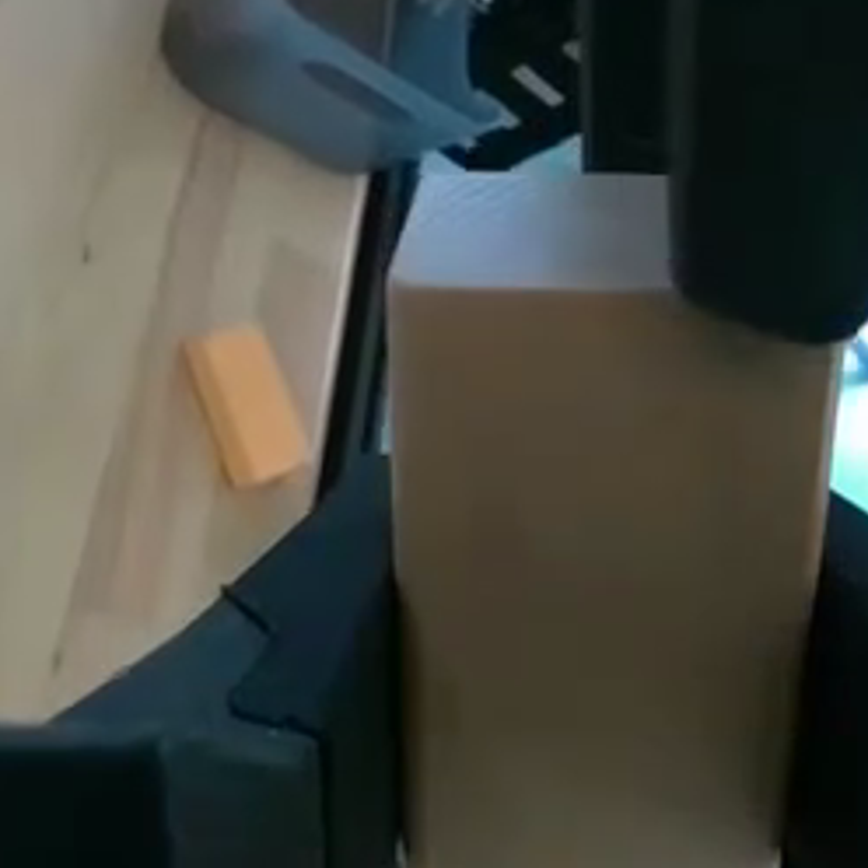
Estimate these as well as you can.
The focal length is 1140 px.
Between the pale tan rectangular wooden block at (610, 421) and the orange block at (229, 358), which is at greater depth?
The orange block is farther.
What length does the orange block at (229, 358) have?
Approximately 0.064 m.
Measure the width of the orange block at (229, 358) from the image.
About 0.035 m across.
